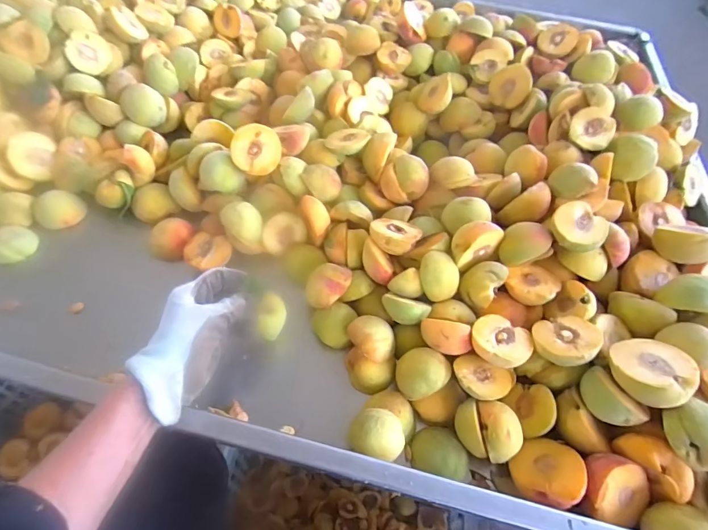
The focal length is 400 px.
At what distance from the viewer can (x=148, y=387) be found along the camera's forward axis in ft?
1.074

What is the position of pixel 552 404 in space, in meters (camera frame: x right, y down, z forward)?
(0.203, 0.143, 0.413)

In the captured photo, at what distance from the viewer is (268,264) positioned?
55.5 centimetres

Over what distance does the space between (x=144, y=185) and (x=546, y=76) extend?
2.217ft

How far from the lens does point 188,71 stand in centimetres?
69.3

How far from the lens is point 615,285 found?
0.498m

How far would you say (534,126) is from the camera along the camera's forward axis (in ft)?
2.004

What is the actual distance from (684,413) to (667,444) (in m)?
0.032

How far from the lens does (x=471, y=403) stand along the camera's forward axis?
1.354 ft

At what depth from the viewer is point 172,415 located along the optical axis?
0.342m

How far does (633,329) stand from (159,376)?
1.607 feet

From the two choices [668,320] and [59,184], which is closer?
[668,320]

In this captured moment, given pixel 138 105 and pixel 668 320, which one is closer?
pixel 668 320

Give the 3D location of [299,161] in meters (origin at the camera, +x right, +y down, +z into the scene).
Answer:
(-0.074, -0.140, 0.546)

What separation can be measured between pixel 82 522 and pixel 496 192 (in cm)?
52.3

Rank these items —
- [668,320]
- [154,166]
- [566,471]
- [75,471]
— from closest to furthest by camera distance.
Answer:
1. [75,471]
2. [566,471]
3. [668,320]
4. [154,166]

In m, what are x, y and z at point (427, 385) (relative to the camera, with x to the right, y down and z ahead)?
(0.075, 0.125, 0.418)

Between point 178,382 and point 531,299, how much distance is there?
0.369m

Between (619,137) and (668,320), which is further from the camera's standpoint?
(619,137)

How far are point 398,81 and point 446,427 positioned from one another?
58.5 cm

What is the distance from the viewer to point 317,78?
0.615m

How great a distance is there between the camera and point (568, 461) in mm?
382

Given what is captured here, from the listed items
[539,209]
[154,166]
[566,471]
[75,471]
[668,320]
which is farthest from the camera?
[154,166]
